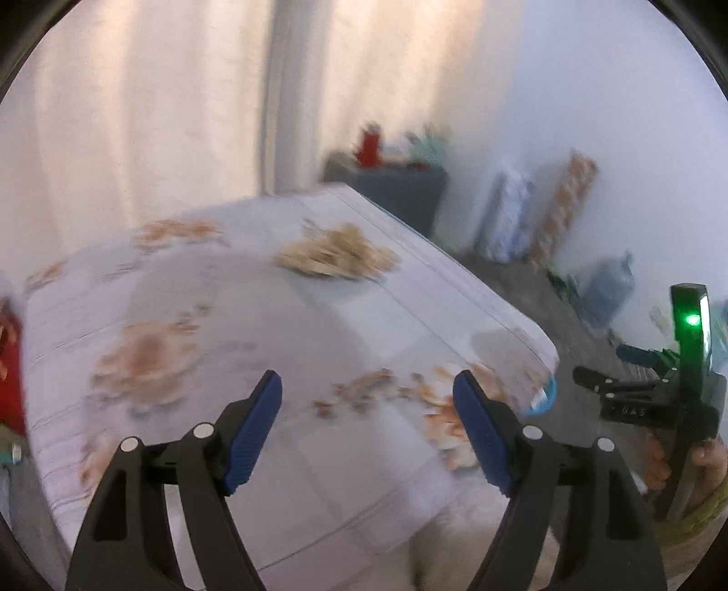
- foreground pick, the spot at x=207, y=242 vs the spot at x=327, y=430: spot at x=327, y=430
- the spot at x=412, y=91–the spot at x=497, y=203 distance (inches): 29
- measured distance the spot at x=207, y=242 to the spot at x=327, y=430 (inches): 13
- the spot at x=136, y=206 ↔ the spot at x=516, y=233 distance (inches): 69
